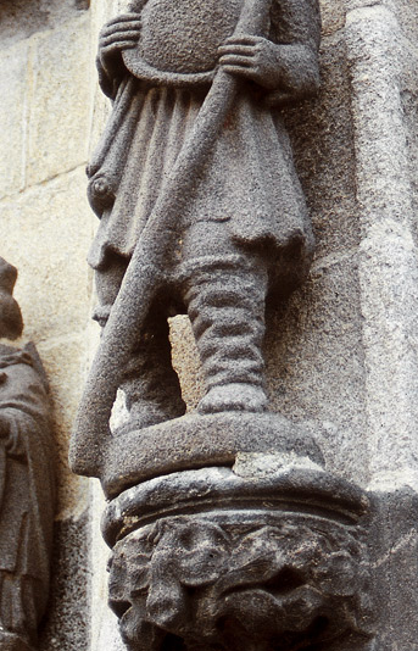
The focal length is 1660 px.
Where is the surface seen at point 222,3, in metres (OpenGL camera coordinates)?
(0.02, 0.58, -2.96)

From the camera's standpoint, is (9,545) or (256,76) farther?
(9,545)

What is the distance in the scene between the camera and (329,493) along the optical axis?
2619 mm

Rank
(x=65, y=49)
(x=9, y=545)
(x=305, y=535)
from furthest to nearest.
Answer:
1. (x=65, y=49)
2. (x=9, y=545)
3. (x=305, y=535)

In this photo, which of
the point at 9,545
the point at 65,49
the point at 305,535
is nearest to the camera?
the point at 305,535

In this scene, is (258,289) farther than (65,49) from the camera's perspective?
No

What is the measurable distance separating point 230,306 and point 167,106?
45 centimetres

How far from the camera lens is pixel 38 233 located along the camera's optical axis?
13.8 ft

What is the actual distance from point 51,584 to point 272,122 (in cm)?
131

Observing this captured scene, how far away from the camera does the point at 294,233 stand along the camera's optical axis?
281 centimetres

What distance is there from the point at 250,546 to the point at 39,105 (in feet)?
6.99

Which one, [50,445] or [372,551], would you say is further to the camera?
[50,445]

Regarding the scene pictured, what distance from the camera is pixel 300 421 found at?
2859 millimetres

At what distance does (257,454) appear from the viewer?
261 cm

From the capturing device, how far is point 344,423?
2.82 meters

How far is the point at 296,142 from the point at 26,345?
1.14 meters

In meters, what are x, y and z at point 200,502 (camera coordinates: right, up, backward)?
(-0.01, -0.28, -2.59)

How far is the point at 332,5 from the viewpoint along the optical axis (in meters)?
3.18

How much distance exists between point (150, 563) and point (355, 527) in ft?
1.11

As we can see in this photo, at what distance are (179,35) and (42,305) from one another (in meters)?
1.29

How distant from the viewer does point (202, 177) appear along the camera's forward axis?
9.35 ft

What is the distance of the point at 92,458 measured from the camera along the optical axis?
9.12 feet

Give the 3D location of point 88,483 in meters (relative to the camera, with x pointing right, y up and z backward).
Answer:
(-0.27, -0.36, -3.75)
